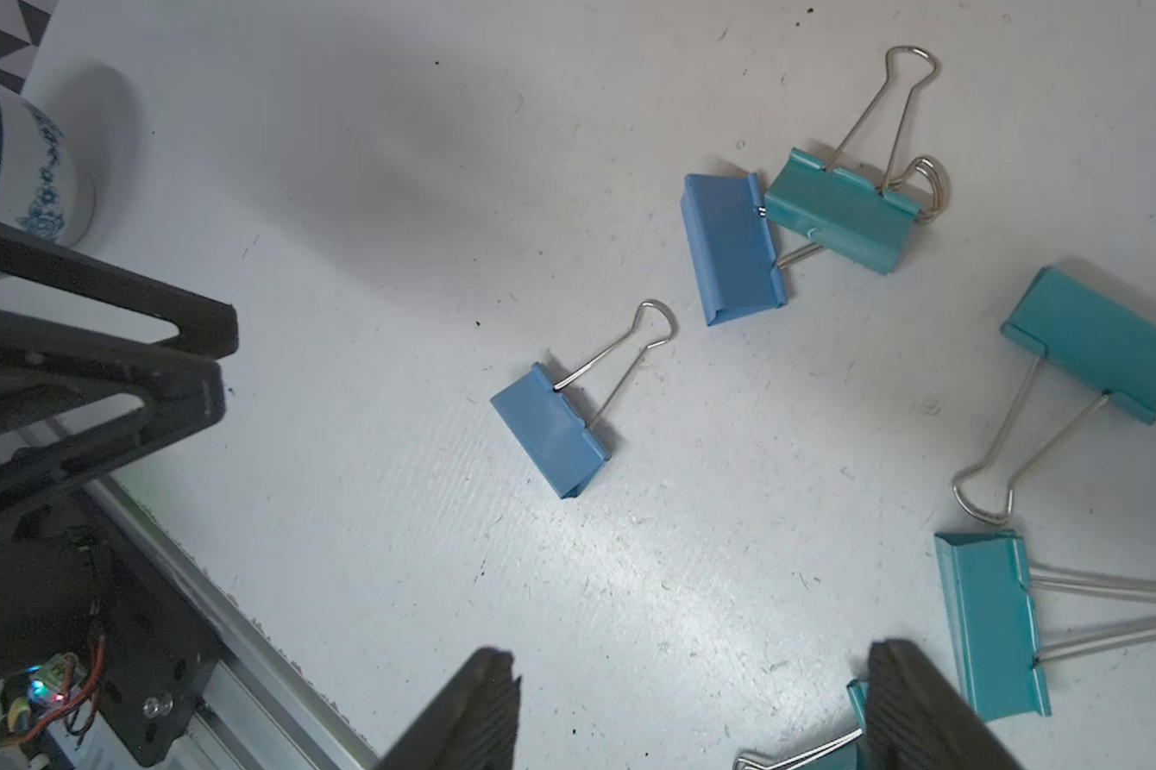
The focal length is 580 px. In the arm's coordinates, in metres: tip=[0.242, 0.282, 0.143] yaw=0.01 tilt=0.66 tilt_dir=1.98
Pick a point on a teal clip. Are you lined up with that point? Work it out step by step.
Teal clip: at (856, 218)
Where the gripper would land if lowered straight down: (751, 525)
Error right in the image ≈ 0.039 m
Error up in the image ≈ 0.100 m
Image right, in the arm's axes = (cos(yaw), sin(yaw)) = (cos(0.01), sin(0.01)) = (1.000, 0.010)
Image up, in the arm's axes = (-sin(yaw), cos(yaw)) = (-0.010, 1.000)
Move = error right × image right + error up × image up = 0.039 × (1.000, 0.010) + 0.100 × (-0.010, 1.000) = (0.038, 0.100) m
New position = tip + move = (0.242, 0.282) + (0.038, 0.100) = (0.280, 0.382) m
Length of the move = √(0.038² + 0.100²) = 0.107 m
Lined up (within 0.02 m)? 0.107 ≥ 0.02, so no
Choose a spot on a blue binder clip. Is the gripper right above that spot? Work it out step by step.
Blue binder clip: at (551, 430)
Where the gripper would land if lowered straight down: (751, 525)
Error right in the image ≈ -0.079 m
Error up in the image ≈ 0.031 m
Image right, in the arm's axes = (cos(yaw), sin(yaw)) = (cos(0.01), sin(0.01)) = (1.000, 0.010)
Image up, in the arm's axes = (-sin(yaw), cos(yaw)) = (-0.010, 1.000)
Move = error right × image right + error up × image up = -0.079 × (1.000, 0.010) + 0.031 × (-0.010, 1.000) = (-0.079, 0.030) m
New position = tip + move = (0.242, 0.282) + (-0.079, 0.030) = (0.163, 0.312) m
Length of the move = √((-0.079)² + 0.030²) = 0.085 m
Lined up (within 0.02 m)? 0.085 ≥ 0.02, so no
